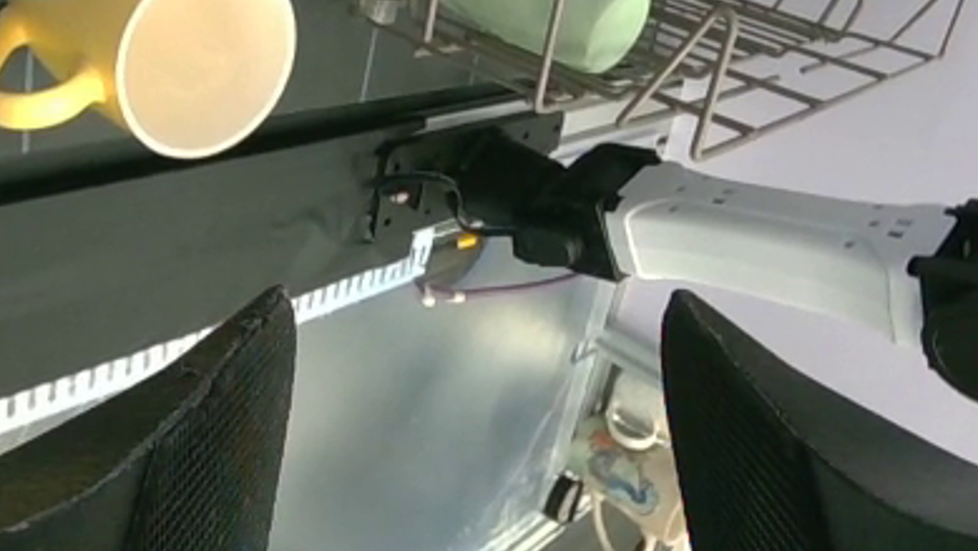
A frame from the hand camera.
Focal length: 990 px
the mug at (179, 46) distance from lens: 362 millimetres
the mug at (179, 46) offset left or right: left: 112 millimetres
